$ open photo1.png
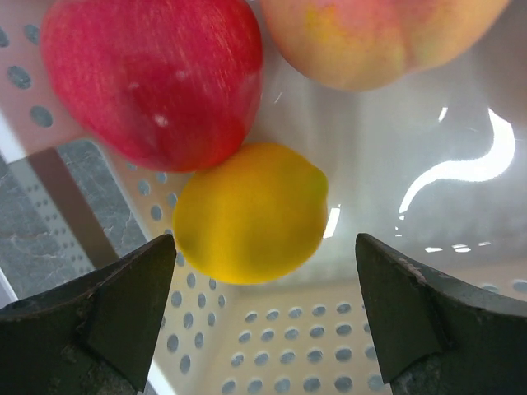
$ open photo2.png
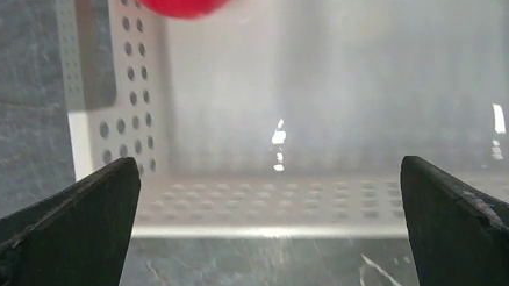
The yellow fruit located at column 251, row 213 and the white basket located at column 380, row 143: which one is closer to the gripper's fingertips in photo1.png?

the yellow fruit

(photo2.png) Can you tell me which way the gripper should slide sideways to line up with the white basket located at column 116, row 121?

left

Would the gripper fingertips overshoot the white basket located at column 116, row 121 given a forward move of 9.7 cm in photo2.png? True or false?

true

